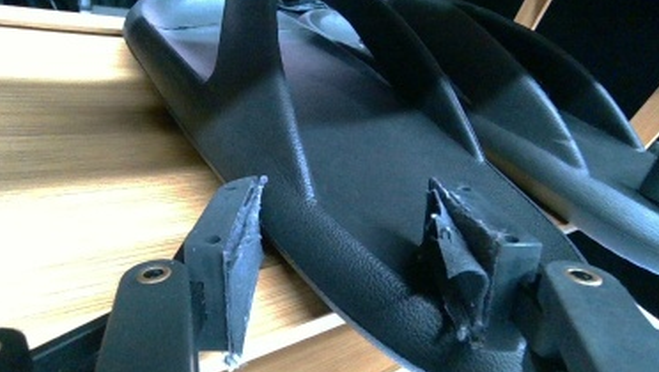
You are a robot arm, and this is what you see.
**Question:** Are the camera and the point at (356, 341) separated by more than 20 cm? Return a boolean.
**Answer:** True

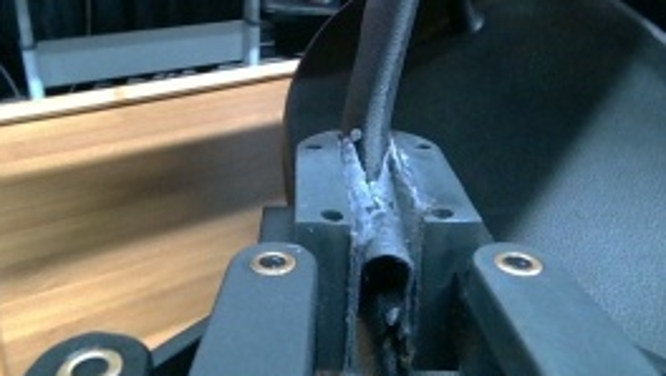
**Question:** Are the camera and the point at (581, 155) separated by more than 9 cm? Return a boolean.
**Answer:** True

